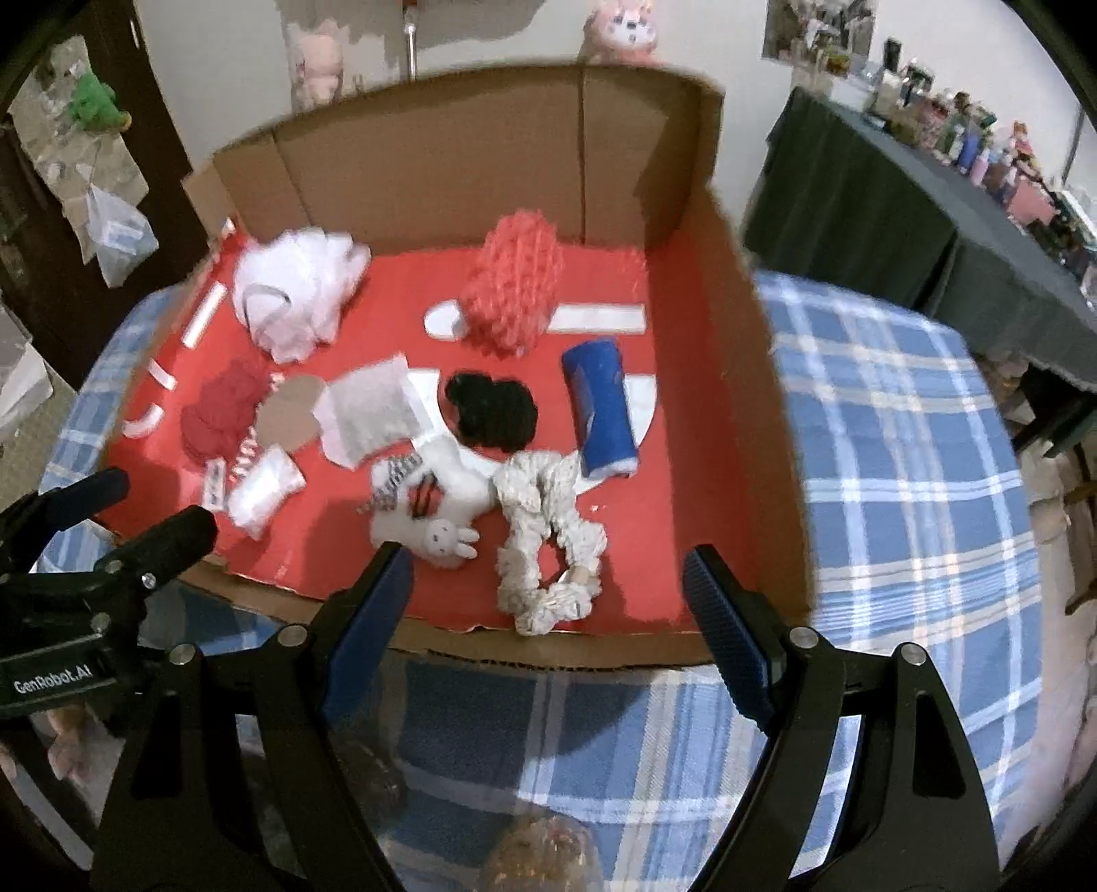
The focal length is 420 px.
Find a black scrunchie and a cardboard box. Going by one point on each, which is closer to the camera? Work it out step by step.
Black scrunchie: at (497, 413), depth ≈ 18.6 cm
Cardboard box: at (611, 149), depth ≈ 21.4 cm
Comparison: 18.6 < 21.4
Closer to the camera: black scrunchie
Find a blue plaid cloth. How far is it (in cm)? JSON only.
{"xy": [882, 419], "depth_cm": 20.4}
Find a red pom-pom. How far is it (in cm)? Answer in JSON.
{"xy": [508, 302], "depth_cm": 20.9}
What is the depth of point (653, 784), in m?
0.13
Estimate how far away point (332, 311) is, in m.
0.23
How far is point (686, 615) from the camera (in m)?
0.16
